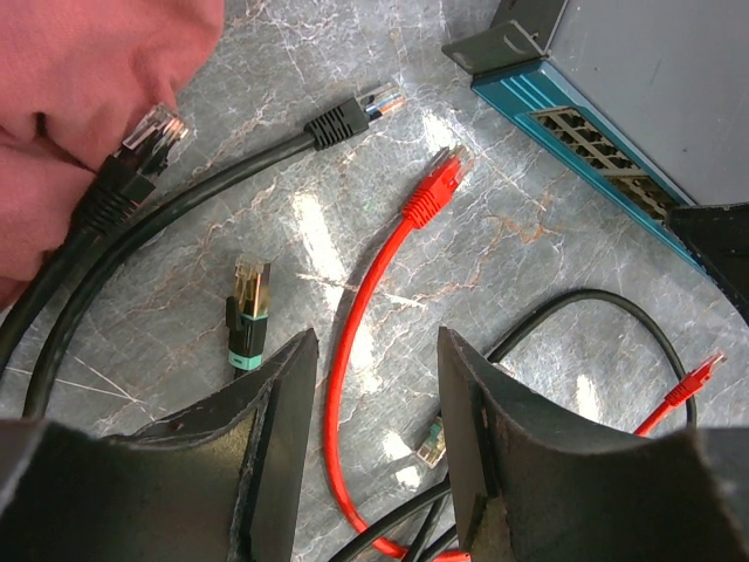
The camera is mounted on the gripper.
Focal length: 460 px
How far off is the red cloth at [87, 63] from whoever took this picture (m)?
0.113 m

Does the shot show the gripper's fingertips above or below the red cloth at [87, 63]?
Below

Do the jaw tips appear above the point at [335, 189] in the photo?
No

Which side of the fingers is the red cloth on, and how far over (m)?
Left: 0.072 m

